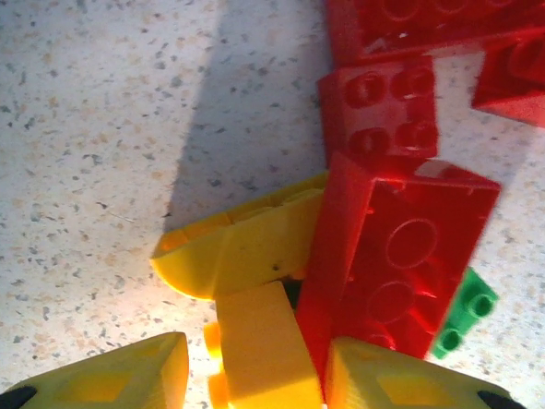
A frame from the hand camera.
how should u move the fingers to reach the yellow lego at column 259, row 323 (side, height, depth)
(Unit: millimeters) right by 1, up by 11, back by 0
